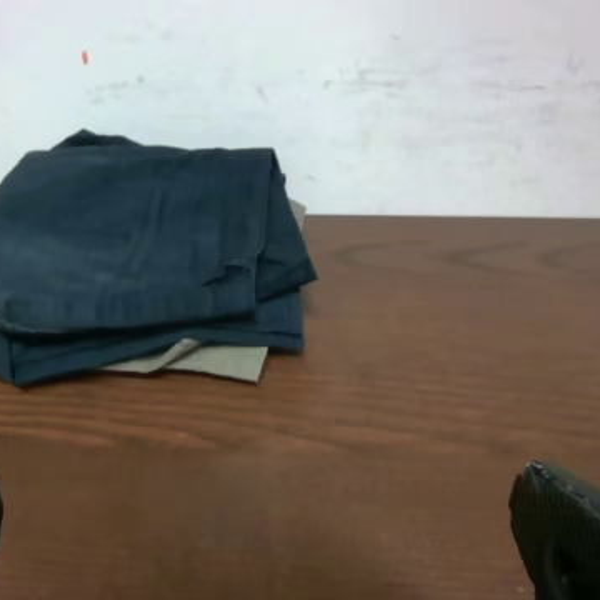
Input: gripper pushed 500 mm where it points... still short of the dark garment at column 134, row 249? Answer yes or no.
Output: no
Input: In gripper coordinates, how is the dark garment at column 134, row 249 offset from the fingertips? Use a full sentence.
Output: In the end effector's own frame, reaching the dark garment at column 134, row 249 takes a move of 3.6 in left, 2.6 in down and 11.7 in forward.
